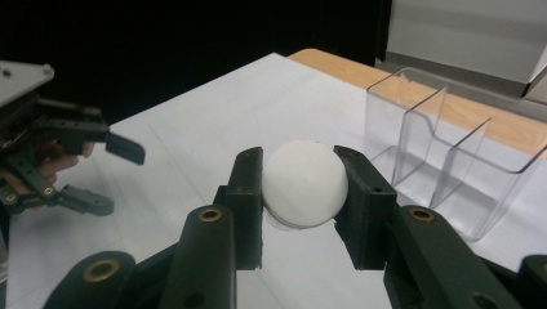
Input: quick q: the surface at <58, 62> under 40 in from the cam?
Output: yes
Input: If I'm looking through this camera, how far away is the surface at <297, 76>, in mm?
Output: approximately 506 mm
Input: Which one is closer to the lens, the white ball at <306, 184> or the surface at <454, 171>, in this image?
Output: the white ball at <306, 184>
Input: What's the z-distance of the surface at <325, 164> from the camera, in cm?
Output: approximately 8.8 cm
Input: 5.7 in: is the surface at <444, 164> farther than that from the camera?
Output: yes
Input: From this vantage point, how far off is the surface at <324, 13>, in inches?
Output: approximately 52.4 in
